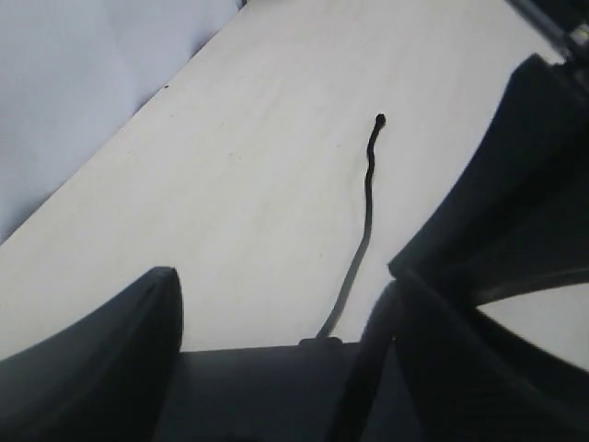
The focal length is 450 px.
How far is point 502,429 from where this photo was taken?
0.214 ft

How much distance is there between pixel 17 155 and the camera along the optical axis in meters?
0.46

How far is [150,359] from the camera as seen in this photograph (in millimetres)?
97

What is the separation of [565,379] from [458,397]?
2.0 cm

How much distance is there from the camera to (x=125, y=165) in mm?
534

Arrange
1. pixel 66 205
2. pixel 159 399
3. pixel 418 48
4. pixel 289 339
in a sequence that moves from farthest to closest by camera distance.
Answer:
1. pixel 418 48
2. pixel 66 205
3. pixel 289 339
4. pixel 159 399

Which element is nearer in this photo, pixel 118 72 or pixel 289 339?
pixel 289 339

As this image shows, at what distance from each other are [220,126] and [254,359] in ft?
1.11

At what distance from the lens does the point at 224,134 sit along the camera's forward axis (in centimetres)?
55.4

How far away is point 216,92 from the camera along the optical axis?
61.6 centimetres

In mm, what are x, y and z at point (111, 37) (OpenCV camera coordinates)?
(-205, -185, 517)

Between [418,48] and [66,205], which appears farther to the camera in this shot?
[418,48]

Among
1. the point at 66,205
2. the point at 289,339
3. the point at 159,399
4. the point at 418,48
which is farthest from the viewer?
the point at 418,48

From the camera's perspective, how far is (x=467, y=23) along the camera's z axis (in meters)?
0.67

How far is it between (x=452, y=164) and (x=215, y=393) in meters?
0.34

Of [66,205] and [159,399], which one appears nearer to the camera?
[159,399]

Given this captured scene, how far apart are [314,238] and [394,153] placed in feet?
0.48

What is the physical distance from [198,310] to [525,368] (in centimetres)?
35.4

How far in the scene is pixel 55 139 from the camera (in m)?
0.49

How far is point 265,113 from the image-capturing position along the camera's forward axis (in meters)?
0.58

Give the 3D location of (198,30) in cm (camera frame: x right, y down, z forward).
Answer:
(-13.8, -24.8, 66.8)

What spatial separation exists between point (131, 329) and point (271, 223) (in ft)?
1.21

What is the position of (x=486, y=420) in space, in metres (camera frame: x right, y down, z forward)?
(0.030, 0.034, 0.070)
